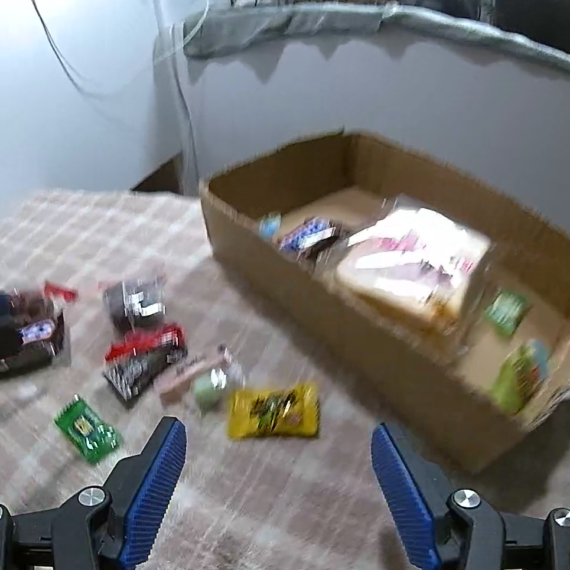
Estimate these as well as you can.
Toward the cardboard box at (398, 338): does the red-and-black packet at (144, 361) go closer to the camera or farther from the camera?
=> closer
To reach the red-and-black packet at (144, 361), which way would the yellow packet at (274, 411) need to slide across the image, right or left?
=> left
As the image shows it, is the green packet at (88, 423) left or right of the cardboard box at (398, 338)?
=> left
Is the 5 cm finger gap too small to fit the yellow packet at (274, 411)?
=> no
